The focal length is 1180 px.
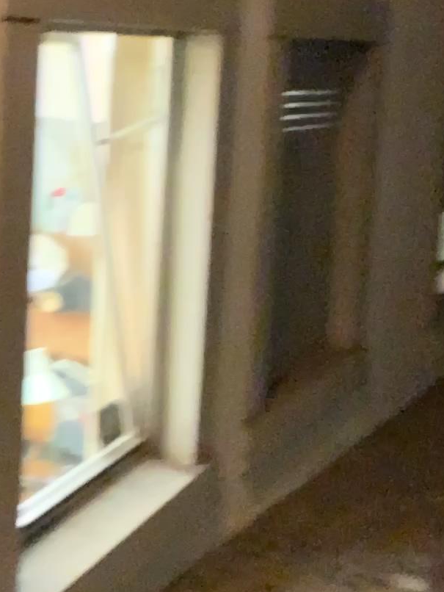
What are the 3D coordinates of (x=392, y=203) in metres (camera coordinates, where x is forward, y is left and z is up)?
(4.46, -0.64, 0.35)

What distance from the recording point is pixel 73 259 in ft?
8.16

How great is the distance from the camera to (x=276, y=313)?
3.63 metres

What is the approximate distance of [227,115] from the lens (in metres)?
3.03

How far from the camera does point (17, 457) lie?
7.21ft

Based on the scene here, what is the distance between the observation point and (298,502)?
388cm

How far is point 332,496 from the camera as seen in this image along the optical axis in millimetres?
3975

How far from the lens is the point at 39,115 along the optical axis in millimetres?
2110

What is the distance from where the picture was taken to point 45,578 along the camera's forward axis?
7.91ft

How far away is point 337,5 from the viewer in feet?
11.8

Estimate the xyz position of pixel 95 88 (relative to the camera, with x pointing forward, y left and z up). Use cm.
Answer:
(318, 35, 57)

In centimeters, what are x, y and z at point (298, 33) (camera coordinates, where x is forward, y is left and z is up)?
(334, -22, 75)
